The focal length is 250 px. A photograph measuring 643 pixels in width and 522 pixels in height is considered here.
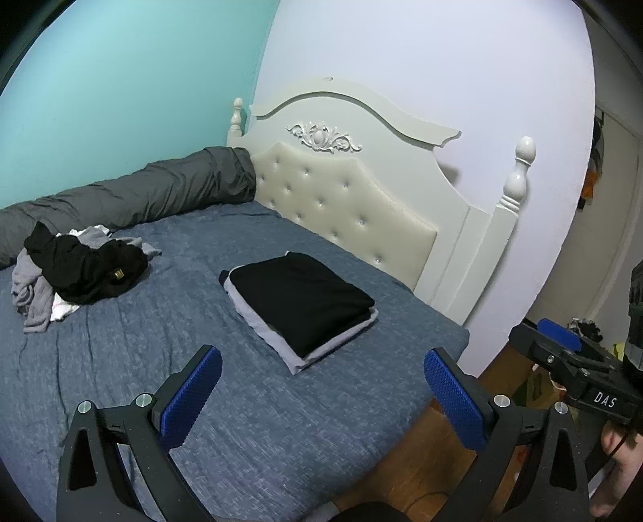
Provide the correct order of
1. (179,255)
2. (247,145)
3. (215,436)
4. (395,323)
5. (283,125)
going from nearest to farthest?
(215,436) < (395,323) < (179,255) < (283,125) < (247,145)

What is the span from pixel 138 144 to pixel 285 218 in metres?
0.908

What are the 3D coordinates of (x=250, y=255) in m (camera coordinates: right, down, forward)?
(-0.251, -0.066, 0.827)

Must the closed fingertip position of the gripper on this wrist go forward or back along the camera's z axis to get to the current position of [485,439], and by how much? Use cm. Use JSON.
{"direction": "back", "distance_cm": 7.6}

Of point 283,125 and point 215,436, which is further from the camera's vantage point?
point 283,125

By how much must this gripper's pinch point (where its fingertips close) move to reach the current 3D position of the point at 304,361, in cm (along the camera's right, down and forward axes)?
(-3.8, 14.1, 34.5)

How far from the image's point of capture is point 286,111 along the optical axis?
90.3cm

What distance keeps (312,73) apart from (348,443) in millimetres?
1329

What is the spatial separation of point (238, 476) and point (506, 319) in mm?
841

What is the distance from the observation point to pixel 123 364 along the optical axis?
1.248 feet

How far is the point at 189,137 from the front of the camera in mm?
1073

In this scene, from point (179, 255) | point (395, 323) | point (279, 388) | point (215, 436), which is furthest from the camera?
point (179, 255)

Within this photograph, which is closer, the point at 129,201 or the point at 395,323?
the point at 395,323

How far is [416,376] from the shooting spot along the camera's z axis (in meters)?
0.492

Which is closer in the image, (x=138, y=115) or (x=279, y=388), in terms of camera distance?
(x=279, y=388)

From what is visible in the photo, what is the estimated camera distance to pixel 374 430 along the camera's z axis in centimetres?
38.3

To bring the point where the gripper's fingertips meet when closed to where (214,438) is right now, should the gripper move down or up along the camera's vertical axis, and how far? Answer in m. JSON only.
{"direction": "down", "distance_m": 0.241}

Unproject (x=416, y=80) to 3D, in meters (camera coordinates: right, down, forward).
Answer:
(0.316, -0.660, 0.607)

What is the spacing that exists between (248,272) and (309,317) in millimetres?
222

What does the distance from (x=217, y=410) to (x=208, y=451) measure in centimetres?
8.4

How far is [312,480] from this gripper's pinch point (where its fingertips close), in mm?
333

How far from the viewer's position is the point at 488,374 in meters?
1.165

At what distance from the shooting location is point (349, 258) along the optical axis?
0.860 meters

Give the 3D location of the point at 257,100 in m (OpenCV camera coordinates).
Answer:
(-0.386, -1.027, 1.162)

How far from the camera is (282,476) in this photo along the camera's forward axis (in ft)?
0.949

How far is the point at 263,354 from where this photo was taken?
1.654 feet

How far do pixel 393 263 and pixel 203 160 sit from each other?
98.9cm
